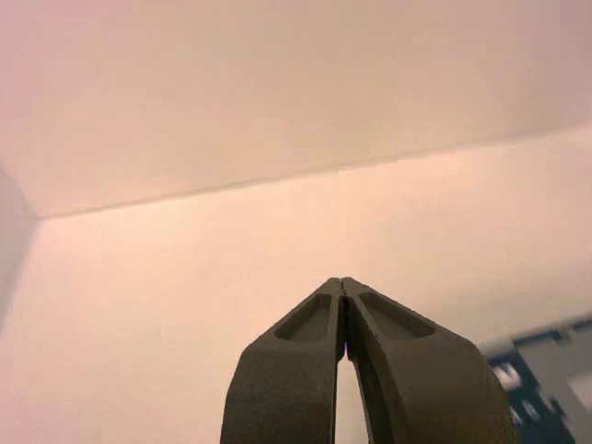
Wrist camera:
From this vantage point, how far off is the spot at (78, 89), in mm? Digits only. 504
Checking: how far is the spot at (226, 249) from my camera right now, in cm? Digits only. 56.3
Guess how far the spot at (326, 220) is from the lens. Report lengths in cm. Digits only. 58.4
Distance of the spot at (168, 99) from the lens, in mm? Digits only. 533
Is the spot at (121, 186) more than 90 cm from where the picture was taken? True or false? False
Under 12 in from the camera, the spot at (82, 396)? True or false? False
